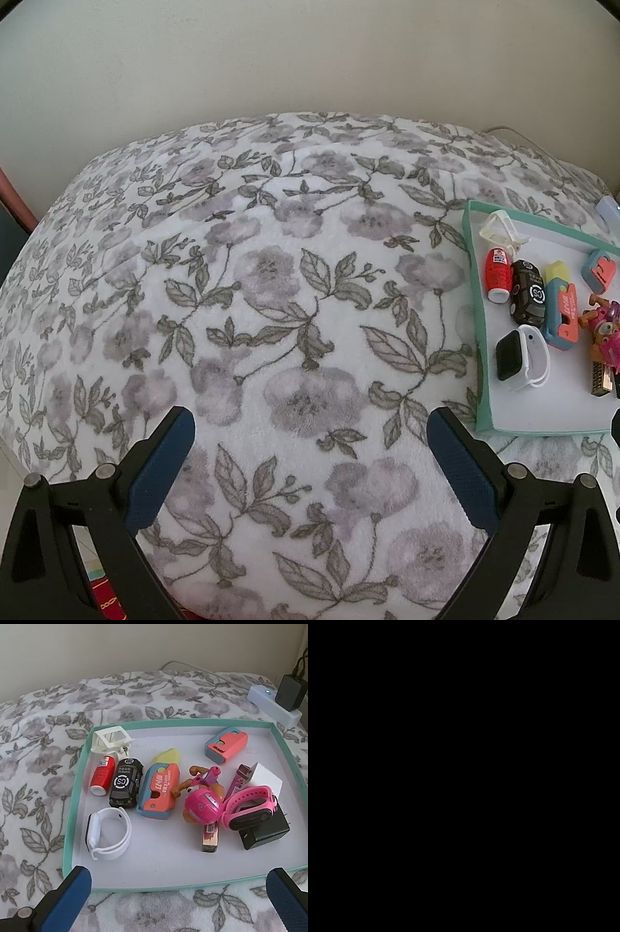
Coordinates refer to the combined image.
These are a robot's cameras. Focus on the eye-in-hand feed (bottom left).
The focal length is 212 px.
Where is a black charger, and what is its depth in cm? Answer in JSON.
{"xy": [264, 834], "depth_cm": 20.4}
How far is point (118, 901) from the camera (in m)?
0.199
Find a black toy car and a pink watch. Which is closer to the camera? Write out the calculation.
Black toy car: pixel (126, 787), depth ~ 23.2 cm
Pink watch: pixel (248, 810), depth ~ 19.8 cm
Depths: 19.8 < 23.2
Closer: pink watch
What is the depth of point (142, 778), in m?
0.273
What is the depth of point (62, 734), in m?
0.329
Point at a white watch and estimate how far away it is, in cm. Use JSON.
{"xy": [108, 834], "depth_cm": 23.4}
